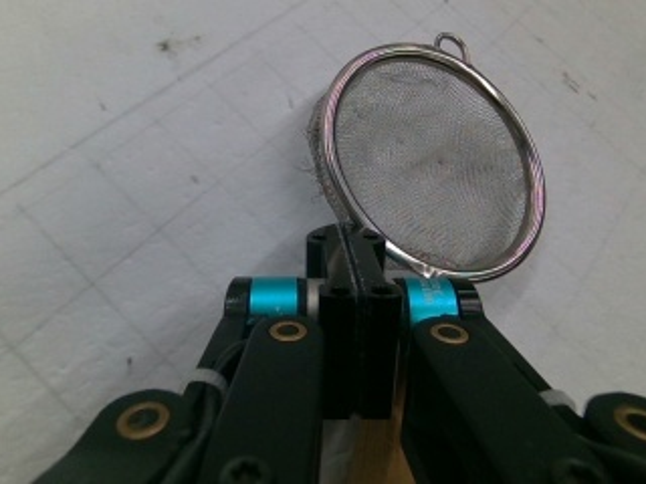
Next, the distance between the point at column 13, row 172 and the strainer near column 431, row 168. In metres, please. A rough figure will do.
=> Close to 0.11m.
